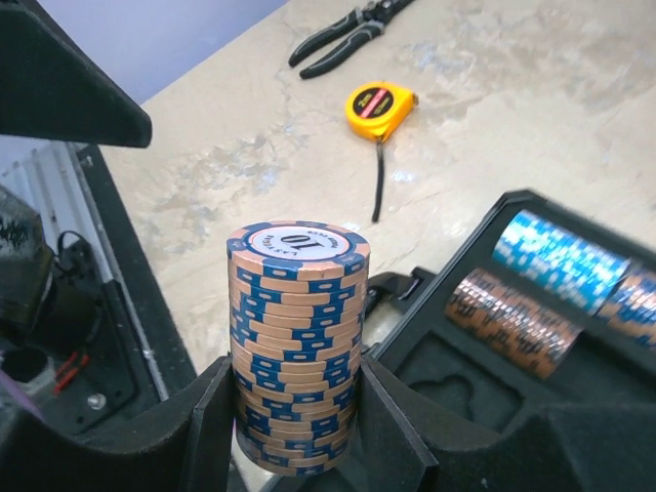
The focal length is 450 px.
- If I'm looking through this camera, how far away is the surface at (548,67) (cm)?
- 42.3 cm
- What's the length of the vector from the surface at (359,214) to the surface at (344,58) (cm)?
- 20.2 cm
- Looking at this photo, what's the depth of the surface at (114,74) (cm)?
- 54.2 cm
- Say the depth of the surface at (264,410). Measure in cm.
- 12.0 cm
- the depth at the surface at (3,355) (cm)?
- 35.4 cm
- How far is the surface at (3,355) from the surface at (548,67) (cm)?
- 54.6 cm
